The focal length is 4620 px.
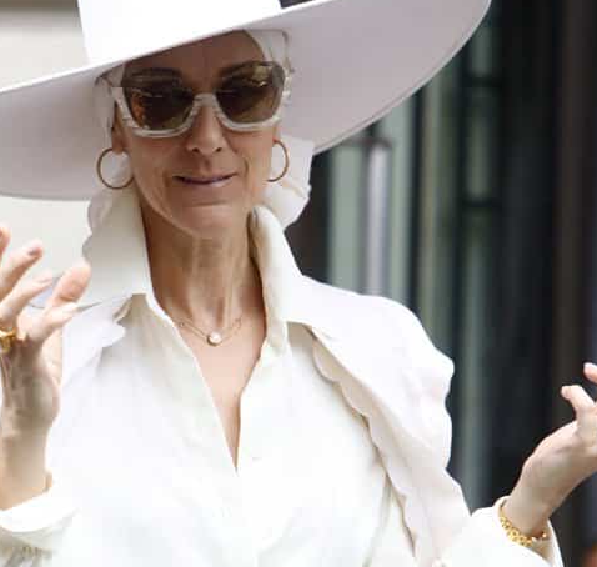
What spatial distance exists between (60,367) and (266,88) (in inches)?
32.5

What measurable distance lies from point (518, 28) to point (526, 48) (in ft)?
0.16

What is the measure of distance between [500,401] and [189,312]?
427 centimetres

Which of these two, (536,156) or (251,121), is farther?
(536,156)

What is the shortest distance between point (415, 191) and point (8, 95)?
4225 mm

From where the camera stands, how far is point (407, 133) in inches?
425

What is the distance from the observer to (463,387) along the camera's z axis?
11056mm

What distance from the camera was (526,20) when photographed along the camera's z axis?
1074 centimetres

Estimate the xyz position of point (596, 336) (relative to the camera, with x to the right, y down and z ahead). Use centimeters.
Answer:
(66, 12, 1031)

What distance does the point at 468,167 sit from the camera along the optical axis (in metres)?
10.9

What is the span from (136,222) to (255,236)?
0.27m

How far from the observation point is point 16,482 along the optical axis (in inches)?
227

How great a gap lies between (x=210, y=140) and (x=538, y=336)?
15.0 ft

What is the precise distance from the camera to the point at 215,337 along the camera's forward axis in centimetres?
669

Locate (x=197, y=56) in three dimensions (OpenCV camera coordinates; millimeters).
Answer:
(-140, -315, 6426)

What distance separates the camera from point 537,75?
1075 cm

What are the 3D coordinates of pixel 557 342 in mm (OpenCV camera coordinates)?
(603, 138, 10761)

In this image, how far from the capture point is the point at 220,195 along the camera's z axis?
6.41m

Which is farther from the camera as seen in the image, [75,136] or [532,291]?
[532,291]

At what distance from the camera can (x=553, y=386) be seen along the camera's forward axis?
1079 centimetres
